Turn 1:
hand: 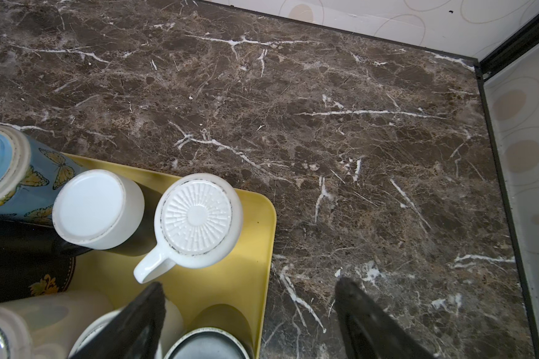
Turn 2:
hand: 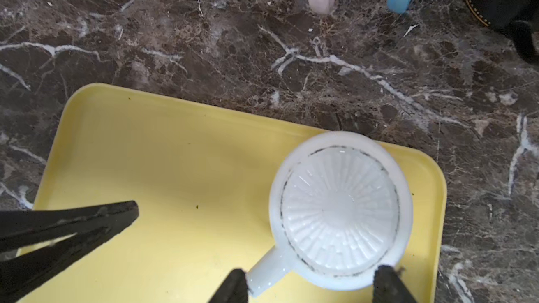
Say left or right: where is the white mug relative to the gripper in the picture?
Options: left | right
right

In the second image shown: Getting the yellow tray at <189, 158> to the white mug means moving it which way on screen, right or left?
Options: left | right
right

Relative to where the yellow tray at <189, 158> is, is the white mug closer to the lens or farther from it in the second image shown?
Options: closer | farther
closer

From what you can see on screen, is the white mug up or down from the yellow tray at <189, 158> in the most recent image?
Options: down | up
down

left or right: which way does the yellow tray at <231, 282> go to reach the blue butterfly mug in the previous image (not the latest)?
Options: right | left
left

